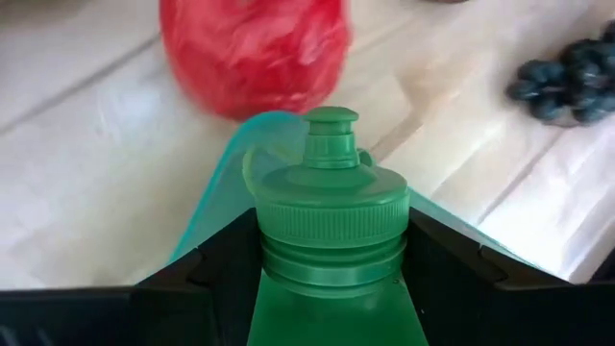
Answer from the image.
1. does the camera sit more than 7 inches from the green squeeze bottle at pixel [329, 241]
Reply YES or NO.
NO
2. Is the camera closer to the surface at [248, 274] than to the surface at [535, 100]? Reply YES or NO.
YES
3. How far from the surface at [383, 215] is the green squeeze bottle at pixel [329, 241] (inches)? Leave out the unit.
0.6
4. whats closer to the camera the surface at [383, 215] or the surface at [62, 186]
surface at [383, 215]
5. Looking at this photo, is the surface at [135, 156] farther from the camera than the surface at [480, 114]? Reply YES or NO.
NO
